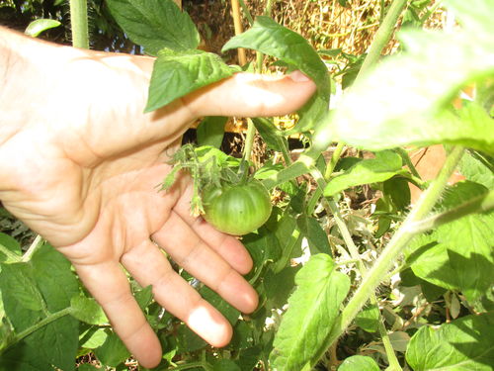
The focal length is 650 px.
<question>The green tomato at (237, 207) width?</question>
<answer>3.8 cm</answer>
